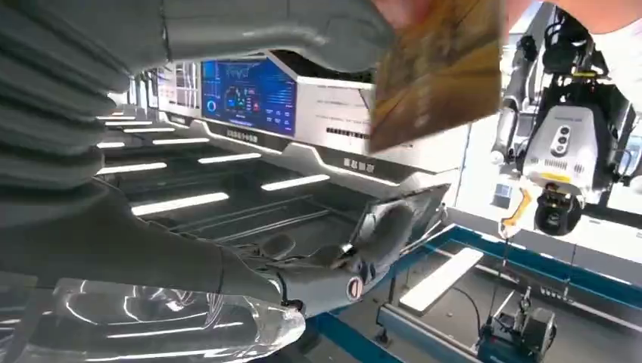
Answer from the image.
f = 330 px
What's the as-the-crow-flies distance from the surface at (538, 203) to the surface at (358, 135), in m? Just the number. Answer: 4.09
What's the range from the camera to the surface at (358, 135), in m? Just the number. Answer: 5.60
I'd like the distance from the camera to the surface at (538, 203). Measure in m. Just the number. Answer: 1.64
